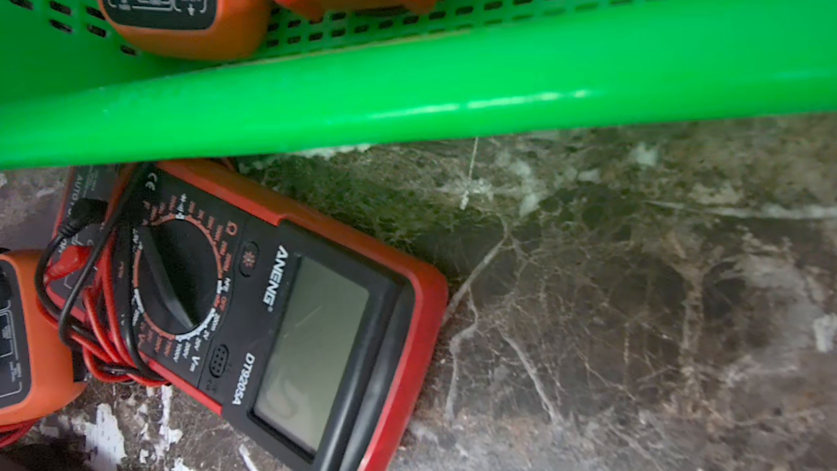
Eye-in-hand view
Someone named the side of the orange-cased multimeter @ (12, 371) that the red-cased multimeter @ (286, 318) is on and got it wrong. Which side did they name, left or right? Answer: left
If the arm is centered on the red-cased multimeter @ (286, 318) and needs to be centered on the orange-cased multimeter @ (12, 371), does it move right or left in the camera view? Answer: left
